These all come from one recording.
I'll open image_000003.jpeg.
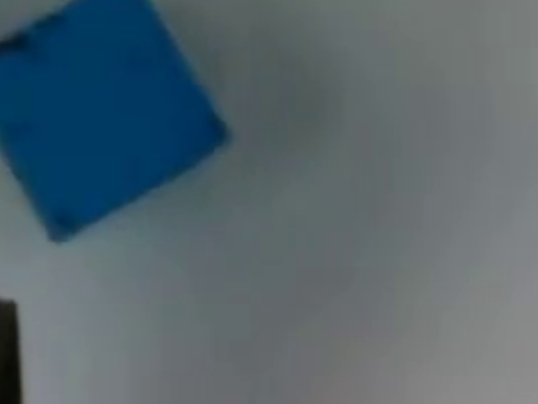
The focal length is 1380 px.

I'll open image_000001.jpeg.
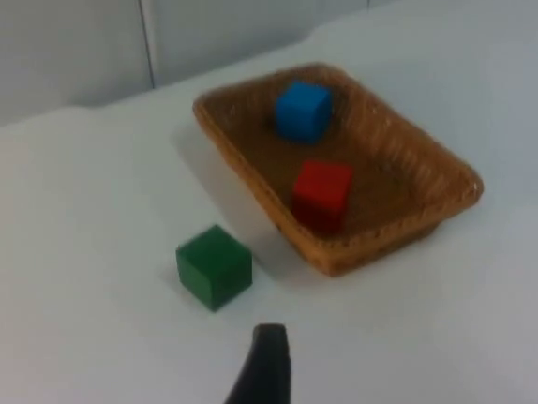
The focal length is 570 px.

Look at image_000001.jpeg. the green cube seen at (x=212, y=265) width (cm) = 7
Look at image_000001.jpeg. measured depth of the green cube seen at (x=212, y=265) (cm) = 50
